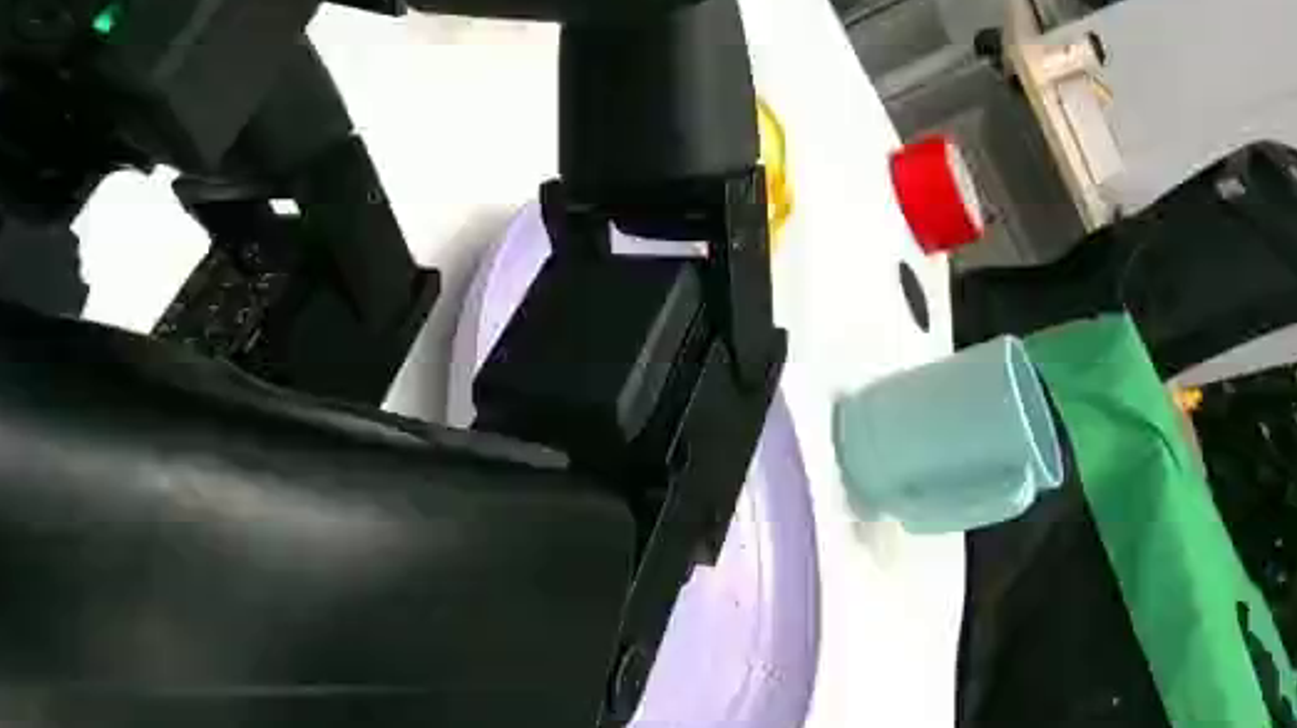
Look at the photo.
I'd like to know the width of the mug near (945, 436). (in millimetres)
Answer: 113 millimetres
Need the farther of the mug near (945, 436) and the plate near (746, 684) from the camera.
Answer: the mug
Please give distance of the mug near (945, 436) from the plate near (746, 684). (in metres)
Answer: 0.184 metres
